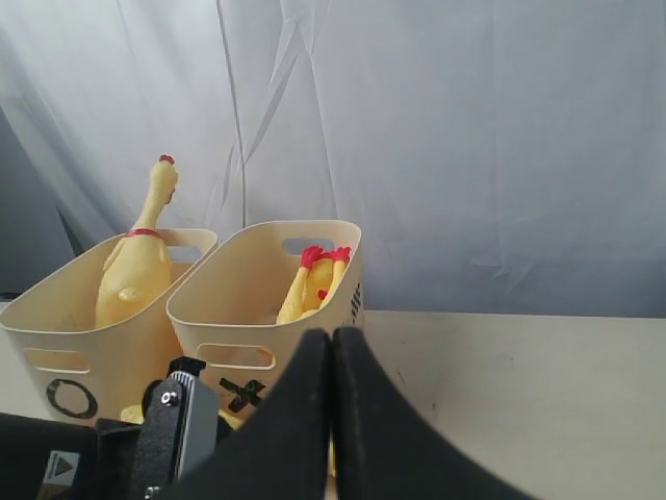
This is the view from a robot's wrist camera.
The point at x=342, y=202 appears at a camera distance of 797 mm.
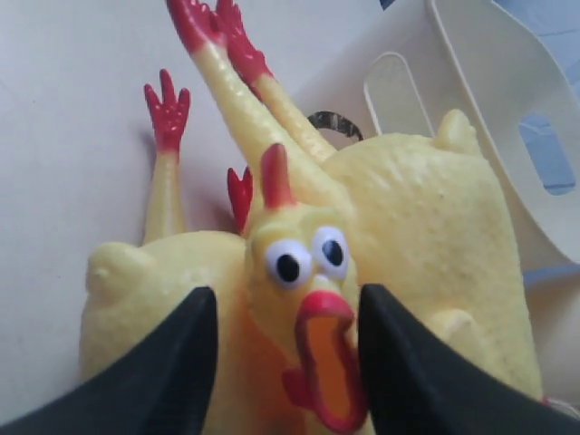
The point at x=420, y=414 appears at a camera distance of 70 mm.
